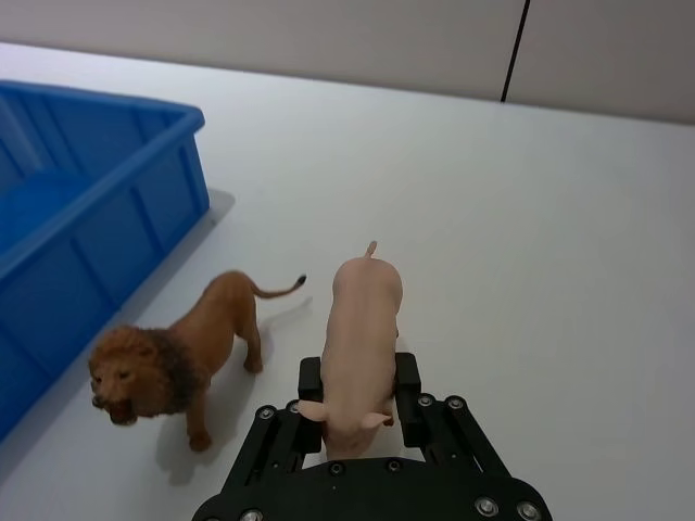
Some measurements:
Seen from the camera, the spot at pixel 55,100 lies at a depth of 0.293m.
Seen from the camera, the spot at pixel 611,356 lies at a depth of 0.219m.
Seen from the camera, the spot at pixel 657,326 lies at a depth of 0.232m.
Seen from the camera, the pig at 364,305 lies at a depth of 0.167m.
